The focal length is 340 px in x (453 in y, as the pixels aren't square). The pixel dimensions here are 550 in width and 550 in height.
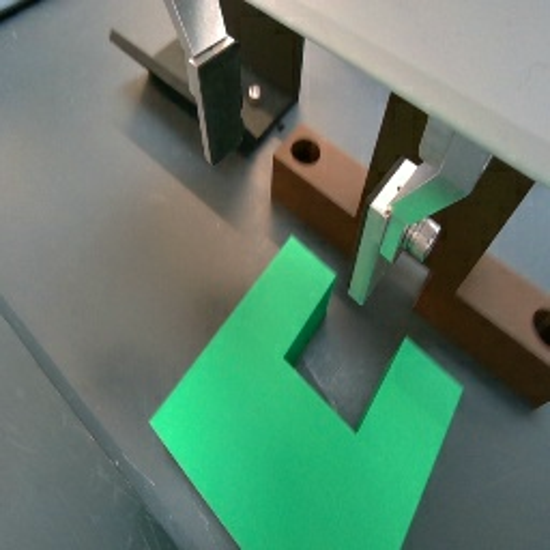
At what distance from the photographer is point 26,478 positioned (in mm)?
134

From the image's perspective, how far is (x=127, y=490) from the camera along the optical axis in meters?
0.15

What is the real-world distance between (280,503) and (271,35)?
24.2 cm

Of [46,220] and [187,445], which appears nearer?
[187,445]

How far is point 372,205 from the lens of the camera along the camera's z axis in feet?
0.36

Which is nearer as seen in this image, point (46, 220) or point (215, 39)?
point (215, 39)

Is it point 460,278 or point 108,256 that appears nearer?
point 460,278

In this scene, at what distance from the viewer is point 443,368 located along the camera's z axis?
18.8 centimetres

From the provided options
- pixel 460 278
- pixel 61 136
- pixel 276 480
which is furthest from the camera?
pixel 61 136

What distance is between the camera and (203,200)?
234 mm

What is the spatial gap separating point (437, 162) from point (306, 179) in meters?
0.11

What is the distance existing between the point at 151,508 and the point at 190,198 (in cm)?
14.6

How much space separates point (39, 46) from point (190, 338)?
0.903 ft

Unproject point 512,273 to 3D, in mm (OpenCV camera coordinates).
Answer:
(132, 0, 180)

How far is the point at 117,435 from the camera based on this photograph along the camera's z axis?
0.555ft

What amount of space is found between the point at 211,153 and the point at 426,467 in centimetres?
14.6

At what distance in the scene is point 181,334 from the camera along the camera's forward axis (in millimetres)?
193

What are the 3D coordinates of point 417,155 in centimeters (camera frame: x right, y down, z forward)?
(6.7, -4.0, 14.9)

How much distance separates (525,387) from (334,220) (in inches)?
4.85

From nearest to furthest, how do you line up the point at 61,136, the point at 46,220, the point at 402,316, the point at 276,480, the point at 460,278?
the point at 276,480, the point at 460,278, the point at 402,316, the point at 46,220, the point at 61,136

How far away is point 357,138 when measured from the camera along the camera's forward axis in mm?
265

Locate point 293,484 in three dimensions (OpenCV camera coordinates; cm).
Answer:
(1.0, 6.4, 13.5)

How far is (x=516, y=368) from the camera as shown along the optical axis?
174 millimetres
